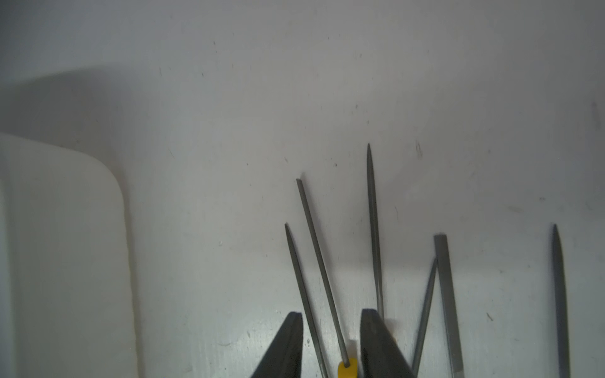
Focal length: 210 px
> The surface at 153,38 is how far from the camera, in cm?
17.2 cm.
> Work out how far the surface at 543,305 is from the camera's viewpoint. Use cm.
I'd estimate 12.6 cm.
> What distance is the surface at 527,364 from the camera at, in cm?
Looks like 12.6 cm.
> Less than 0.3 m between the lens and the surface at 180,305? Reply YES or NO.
YES
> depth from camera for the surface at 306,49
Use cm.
That's 15.4 cm.
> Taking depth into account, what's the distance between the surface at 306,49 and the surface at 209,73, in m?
0.077 m or so.
